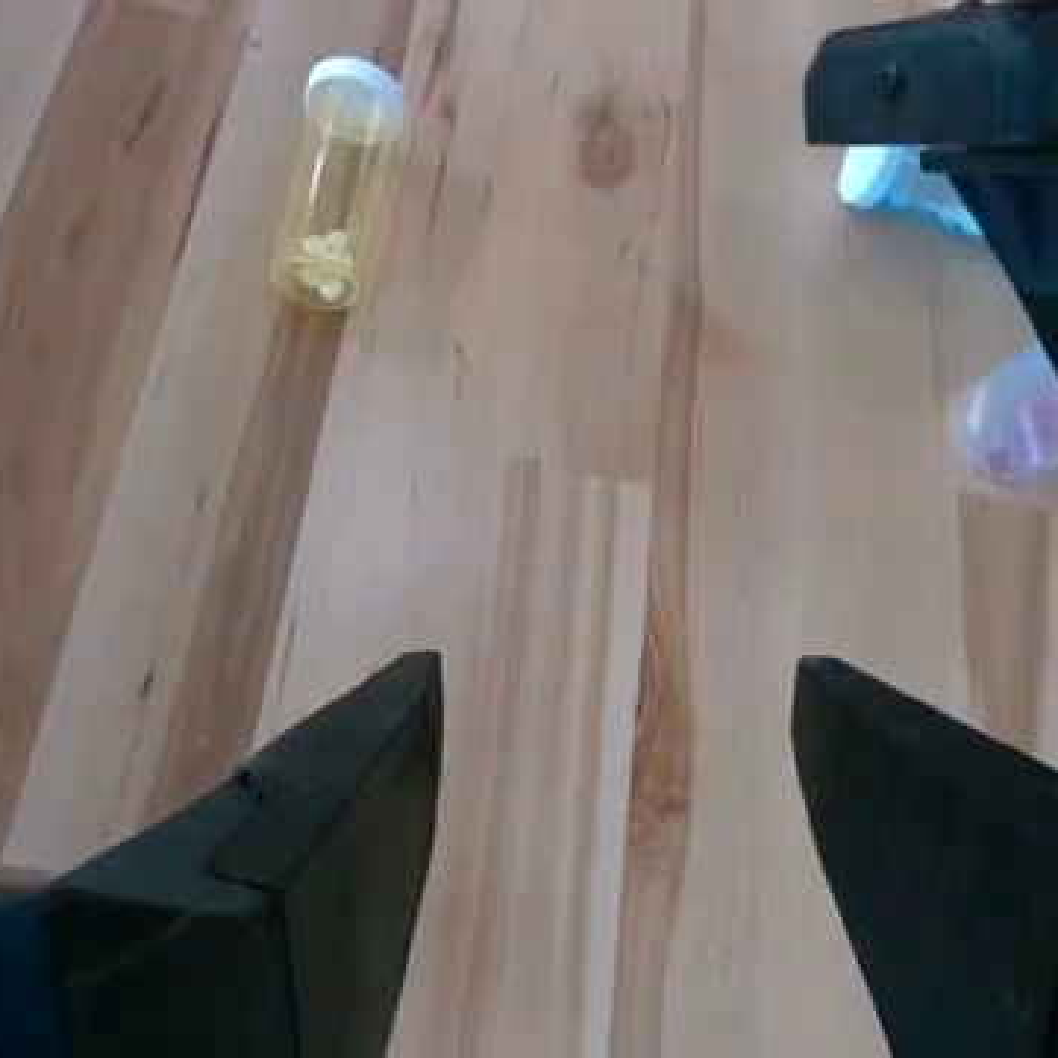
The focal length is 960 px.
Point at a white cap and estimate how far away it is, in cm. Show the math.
Position in the image: (345, 74)
Edges: (308, 81), (403, 99)
Apparent span = √((403 - 308)² + (99 - 81)²) = 97 px
Actual span ≈ 2.5 cm
Distance = focal length × actual span / apparent span = 960 × 2.5 / 97 = 24.7 cm
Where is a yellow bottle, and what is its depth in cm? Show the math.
Position in the image: (324, 260)
Edges: (316, 308), (364, 60)
Apparent span = √((364 - 316)² + (308 - 60)²) = 253 px
Actual span ≈ 6.5 cm
Distance = focal length × actual span / apparent span = 960 × 6.5 / 253 = 24.7 cm
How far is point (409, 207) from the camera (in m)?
0.265
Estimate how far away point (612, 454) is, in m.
0.256
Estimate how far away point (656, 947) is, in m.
0.219
